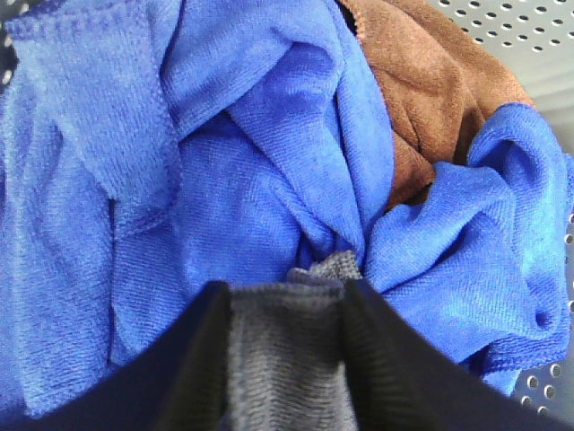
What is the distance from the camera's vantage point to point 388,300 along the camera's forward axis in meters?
0.181

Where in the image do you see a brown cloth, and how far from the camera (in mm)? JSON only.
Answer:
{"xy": [421, 90], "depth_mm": 237}

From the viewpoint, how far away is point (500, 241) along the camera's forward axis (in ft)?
0.585

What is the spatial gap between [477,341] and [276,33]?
0.150 meters

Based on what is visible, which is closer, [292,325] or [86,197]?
[292,325]

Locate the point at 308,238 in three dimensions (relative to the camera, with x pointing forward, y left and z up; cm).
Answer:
(18.7, -1.0, -1.8)

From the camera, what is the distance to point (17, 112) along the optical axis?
141mm

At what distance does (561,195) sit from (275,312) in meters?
0.157

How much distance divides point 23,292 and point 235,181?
3.14 inches

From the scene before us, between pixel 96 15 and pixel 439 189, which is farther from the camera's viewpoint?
pixel 439 189

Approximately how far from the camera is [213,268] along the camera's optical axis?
171mm

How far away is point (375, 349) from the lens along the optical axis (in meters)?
0.089

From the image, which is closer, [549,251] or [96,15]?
[96,15]

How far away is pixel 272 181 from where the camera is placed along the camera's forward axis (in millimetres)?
175

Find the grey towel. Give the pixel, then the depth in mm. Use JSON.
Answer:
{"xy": [287, 377], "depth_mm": 115}

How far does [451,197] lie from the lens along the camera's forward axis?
0.181m

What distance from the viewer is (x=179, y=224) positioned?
0.167 metres

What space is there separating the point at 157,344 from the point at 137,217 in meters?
0.084

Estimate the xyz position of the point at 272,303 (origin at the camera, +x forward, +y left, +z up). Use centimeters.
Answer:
(11.7, 0.3, -2.8)
